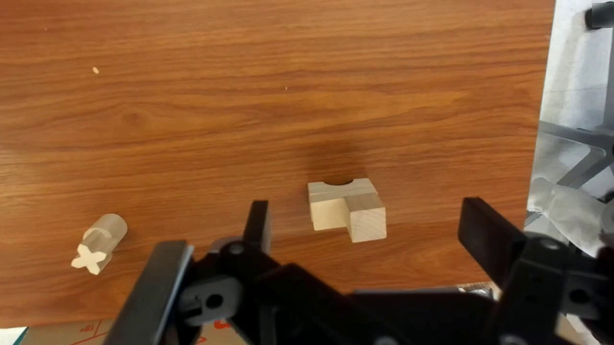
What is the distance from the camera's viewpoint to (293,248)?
38.2 centimetres

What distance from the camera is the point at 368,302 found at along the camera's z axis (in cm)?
9.3

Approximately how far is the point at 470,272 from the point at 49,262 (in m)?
0.461

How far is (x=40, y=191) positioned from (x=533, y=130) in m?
0.487

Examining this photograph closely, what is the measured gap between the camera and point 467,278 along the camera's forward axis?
406 mm

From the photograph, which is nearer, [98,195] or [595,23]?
[98,195]

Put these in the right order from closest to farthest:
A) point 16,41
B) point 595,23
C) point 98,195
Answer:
point 16,41
point 98,195
point 595,23

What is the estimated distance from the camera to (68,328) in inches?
15.79

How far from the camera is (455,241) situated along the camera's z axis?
389 millimetres

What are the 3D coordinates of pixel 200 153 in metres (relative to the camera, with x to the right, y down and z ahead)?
(-0.103, -0.020, 0.339)

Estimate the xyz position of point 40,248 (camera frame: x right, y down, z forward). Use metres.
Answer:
(-0.277, 0.077, 0.365)

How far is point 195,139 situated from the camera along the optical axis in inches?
13.18

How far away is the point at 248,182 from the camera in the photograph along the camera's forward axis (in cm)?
35.2

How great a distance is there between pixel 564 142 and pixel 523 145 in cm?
102.6

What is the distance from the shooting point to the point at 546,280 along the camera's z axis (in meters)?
0.093

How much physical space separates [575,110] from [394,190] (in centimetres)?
110.3

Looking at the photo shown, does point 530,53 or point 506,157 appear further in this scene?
point 506,157

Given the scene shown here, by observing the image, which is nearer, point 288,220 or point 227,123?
point 227,123

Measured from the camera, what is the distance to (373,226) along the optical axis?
296 millimetres

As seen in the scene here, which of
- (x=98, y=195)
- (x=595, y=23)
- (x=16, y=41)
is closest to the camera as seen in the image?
(x=16, y=41)

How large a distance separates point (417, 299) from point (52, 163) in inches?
14.34

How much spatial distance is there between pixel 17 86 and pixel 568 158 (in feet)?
4.675

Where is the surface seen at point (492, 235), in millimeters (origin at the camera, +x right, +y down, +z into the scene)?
(71, 24, 135)
